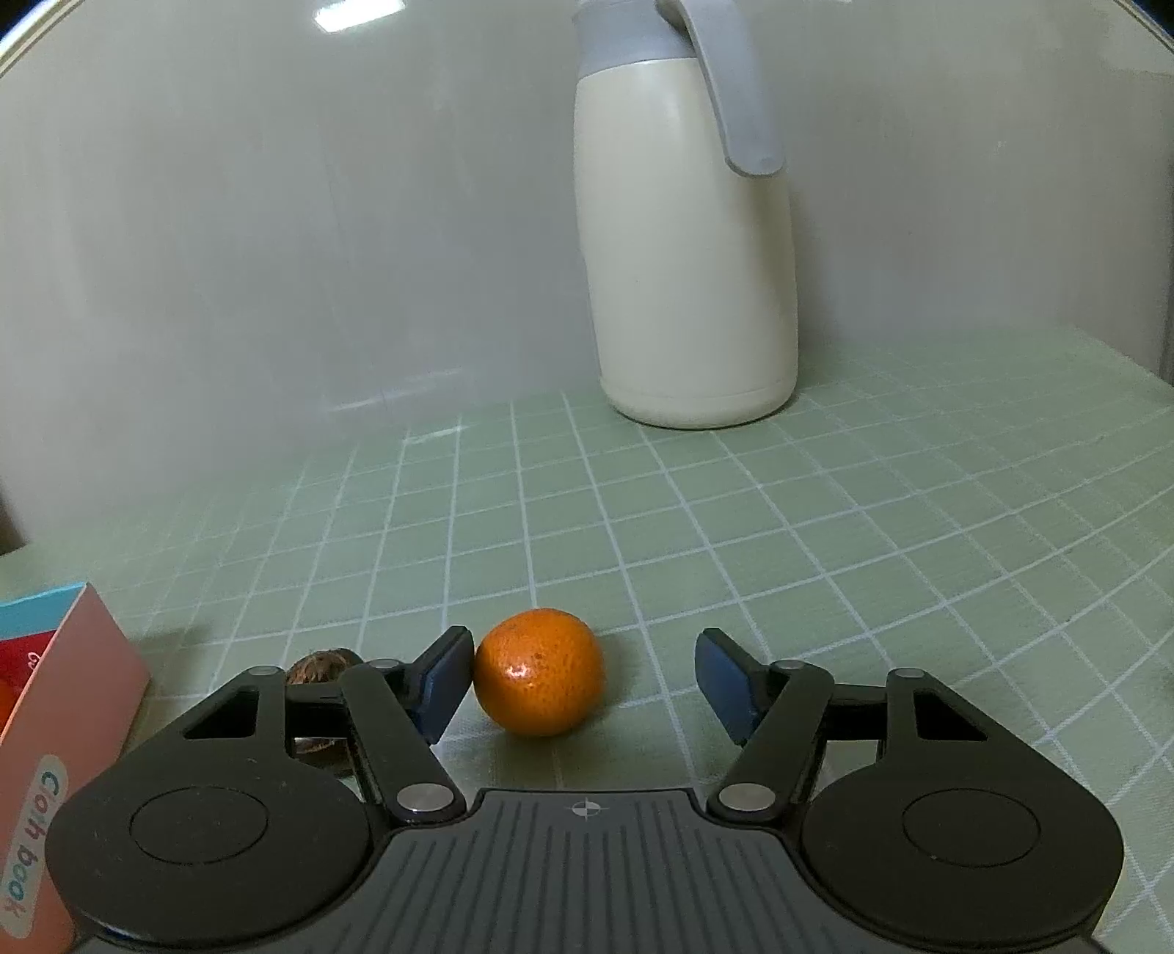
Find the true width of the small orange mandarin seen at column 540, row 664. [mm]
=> about 36 mm
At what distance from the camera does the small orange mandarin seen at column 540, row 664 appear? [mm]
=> about 139 mm
